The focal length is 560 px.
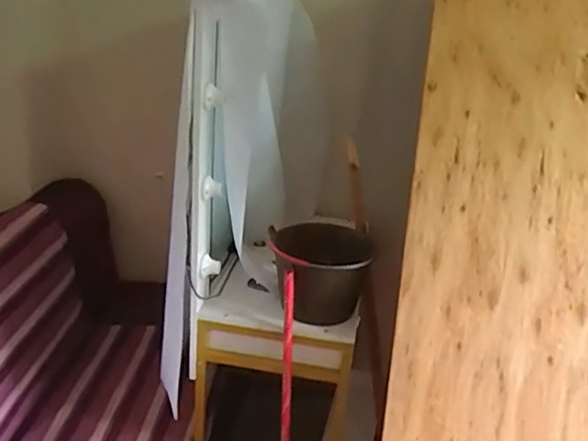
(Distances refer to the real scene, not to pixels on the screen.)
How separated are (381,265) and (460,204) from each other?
28.93 inches

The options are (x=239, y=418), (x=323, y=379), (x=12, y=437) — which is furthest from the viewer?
(x=239, y=418)

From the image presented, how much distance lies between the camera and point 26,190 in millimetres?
2691

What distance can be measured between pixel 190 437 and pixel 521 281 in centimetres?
96.3

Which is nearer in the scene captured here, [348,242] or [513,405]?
[513,405]

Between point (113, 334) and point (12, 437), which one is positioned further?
point (113, 334)

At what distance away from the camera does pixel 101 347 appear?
2025 mm

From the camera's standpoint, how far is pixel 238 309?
1.53 meters

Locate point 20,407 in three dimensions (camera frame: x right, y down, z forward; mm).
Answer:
(-803, 550, 1640)

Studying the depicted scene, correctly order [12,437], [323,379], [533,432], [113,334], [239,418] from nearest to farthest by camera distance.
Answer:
[533,432]
[323,379]
[12,437]
[239,418]
[113,334]

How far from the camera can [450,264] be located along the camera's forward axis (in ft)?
4.19

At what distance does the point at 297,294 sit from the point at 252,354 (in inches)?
8.87

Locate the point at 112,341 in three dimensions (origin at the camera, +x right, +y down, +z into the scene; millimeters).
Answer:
(-655, 435, 2012)

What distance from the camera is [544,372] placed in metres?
1.24

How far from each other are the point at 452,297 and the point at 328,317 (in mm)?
299

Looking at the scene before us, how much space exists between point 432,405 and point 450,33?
87.7 centimetres

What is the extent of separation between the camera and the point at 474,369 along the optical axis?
4.088 feet

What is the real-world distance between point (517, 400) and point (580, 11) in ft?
3.16

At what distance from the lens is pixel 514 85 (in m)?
1.36

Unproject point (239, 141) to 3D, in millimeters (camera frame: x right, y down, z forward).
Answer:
(-126, -181, 1281)

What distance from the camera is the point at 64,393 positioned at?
1823 mm

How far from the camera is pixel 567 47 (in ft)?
4.51

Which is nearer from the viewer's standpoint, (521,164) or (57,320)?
(521,164)
